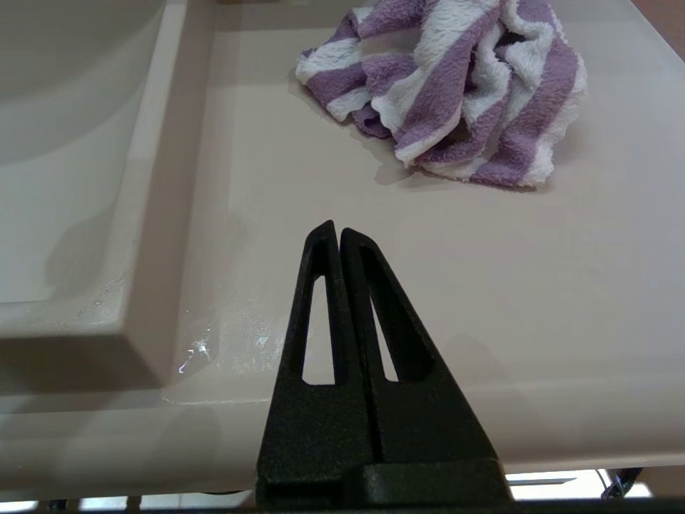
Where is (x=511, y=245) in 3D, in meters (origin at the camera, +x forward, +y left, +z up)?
(0.270, -0.096, 0.007)

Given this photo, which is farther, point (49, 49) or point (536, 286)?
point (49, 49)

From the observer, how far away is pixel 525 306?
0.810 feet

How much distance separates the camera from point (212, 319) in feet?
0.770

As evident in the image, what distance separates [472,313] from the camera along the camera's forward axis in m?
0.243

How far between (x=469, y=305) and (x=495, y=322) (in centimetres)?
1.5

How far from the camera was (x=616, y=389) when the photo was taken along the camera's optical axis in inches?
8.89

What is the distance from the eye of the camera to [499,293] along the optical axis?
0.823 feet

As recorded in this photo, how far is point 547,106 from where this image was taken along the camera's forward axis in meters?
0.274

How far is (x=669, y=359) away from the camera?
234 millimetres

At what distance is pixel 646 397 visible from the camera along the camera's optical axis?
22.5 centimetres

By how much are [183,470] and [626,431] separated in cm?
20.2

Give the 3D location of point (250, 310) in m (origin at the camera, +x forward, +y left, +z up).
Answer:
(0.238, 0.048, -0.028)

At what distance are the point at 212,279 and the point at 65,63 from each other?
29.8cm

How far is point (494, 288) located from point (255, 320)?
5.06 inches

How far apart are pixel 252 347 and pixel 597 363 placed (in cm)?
17.0

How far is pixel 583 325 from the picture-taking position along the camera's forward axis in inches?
9.55

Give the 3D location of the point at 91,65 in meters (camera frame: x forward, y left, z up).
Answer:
(0.397, 0.226, 0.173)

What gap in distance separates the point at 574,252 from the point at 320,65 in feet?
0.660

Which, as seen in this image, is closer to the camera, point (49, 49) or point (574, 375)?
point (574, 375)

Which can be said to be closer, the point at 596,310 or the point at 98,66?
the point at 596,310
